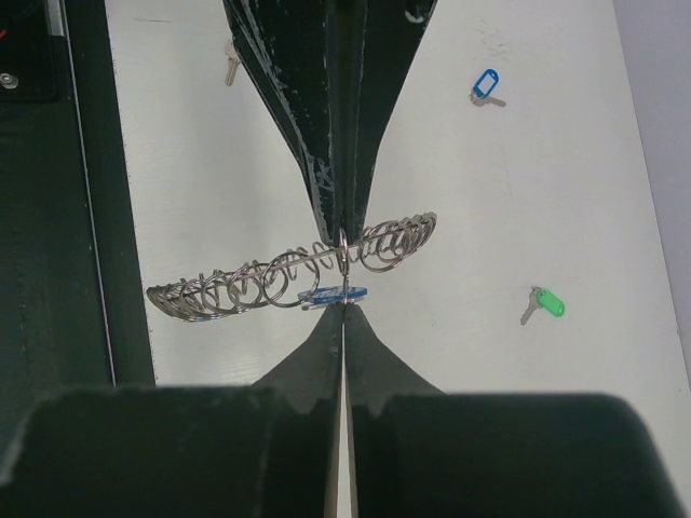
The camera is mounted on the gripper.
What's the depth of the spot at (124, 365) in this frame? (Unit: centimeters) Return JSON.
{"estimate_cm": 39.2}
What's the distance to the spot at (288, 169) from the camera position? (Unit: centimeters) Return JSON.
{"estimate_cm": 45.6}
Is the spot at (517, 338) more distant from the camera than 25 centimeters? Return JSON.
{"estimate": true}
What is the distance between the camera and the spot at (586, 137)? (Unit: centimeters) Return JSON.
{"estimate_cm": 59.3}
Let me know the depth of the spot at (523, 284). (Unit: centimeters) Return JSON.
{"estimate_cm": 53.6}
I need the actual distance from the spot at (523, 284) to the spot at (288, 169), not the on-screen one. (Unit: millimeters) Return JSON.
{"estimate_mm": 325}
